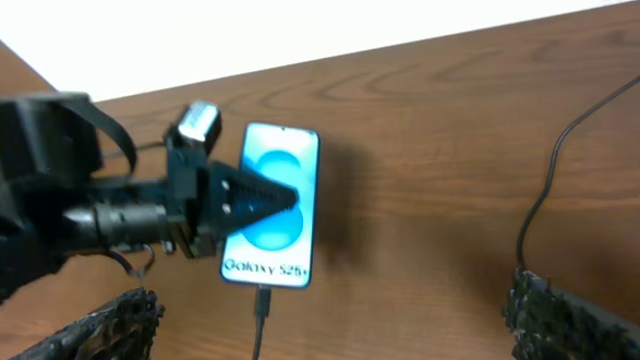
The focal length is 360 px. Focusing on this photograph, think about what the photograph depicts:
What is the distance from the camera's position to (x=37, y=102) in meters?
0.23

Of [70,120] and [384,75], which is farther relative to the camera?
[384,75]

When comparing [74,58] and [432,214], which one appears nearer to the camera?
[432,214]

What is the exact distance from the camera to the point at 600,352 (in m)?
0.06

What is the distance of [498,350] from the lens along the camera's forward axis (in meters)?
0.31

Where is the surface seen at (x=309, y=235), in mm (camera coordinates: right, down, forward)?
(-10, 49, 313)

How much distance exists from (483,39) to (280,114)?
0.35m

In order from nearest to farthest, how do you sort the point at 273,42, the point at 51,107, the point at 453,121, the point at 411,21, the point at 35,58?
1. the point at 51,107
2. the point at 453,121
3. the point at 411,21
4. the point at 273,42
5. the point at 35,58

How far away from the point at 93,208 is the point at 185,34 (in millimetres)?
529

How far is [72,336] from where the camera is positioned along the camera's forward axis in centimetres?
7.0

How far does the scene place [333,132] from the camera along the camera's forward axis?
0.55m

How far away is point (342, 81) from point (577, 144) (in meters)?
0.36

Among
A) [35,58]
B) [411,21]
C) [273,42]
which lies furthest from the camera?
[35,58]

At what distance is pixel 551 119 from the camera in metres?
0.44

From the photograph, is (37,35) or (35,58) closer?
(37,35)

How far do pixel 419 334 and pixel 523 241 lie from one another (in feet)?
0.47

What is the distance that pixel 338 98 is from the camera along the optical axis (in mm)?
592

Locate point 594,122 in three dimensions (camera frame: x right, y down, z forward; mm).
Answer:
(326, -68, 416)

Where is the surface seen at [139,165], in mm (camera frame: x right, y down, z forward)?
(-343, -28, 666)

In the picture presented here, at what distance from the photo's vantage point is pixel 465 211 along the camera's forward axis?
40.3 cm

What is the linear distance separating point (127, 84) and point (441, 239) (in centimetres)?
78.8

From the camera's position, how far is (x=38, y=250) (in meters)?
0.24

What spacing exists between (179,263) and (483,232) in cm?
39.5
